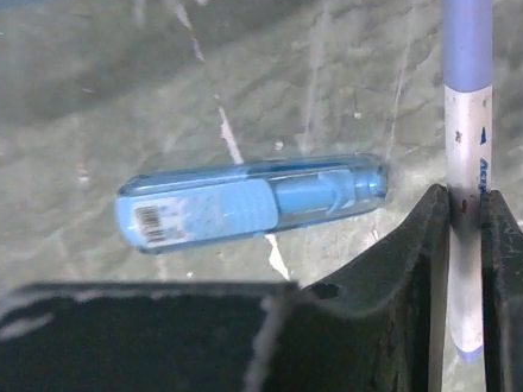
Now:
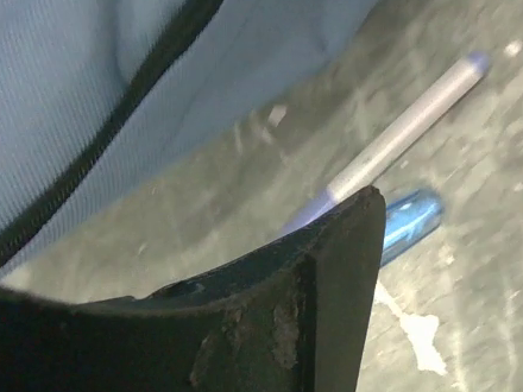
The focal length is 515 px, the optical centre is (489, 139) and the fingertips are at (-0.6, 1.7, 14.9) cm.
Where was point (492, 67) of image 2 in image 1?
[516, 32]
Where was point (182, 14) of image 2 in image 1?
out of view
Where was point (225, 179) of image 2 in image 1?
[107, 53]
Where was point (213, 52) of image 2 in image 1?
out of view
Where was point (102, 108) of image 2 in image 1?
out of view
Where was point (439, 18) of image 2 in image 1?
out of view
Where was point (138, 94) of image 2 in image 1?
out of view
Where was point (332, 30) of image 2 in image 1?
out of view
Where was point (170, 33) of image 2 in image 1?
out of view
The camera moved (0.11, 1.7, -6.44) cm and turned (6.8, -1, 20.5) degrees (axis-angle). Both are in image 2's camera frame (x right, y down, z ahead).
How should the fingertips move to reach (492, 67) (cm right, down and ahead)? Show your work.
Match in image 1: (516, 32)
Lens distortion: small
Without the rotation = (516, 32) rotated by (-6.8, 1, -20.5) degrees = (496, 89)
Parallax in y = 89 - 67 = 22 px
Pixels from centre = 89 - 139 = -50 px
Depth = (focal length * move down - pixels from centre * move ahead) / parallax = (515 * 1.7 - (-50) * (-6.44)) / 22 = (875.5 - 322) / 22 = 553.5 / 22 = 25.2 cm
Right of the camera = (x - centre x) * depth / focal length = (492 - 489) * 25.2 / 515 = 0.1 cm
Down from the camera = (y - centre y) * depth / focal length = (67 - 139) * 25.2 / 515 = -3.5 cm
From the fingertips = (right, down, depth) - fingertips = (0.1, -3.5, 25.2) - (-0.6, 1.7, 14.9) = (0.7, -5.2, 10.3) cm
Between the fingers? no
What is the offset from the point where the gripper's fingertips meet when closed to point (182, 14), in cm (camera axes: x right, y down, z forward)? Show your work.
Match in image 1: out of view, so can't triangulate
Depth: about 15.1 cm
Right of the camera = (x - centre x) * depth / focal length = (182 - 489) * 15.1 / 515 = -9.0 cm
Down from the camera = (y - centre y) * depth / focal length = (14 - 139) * 15.1 / 515 = -3.7 cm
From the fingertips = (right, down, depth) - fingertips = (-9.0, -3.7, 15.1) - (-0.6, 1.7, 14.9) = (-8.4, -5.4, 0.2) cm
Between the fingers? no
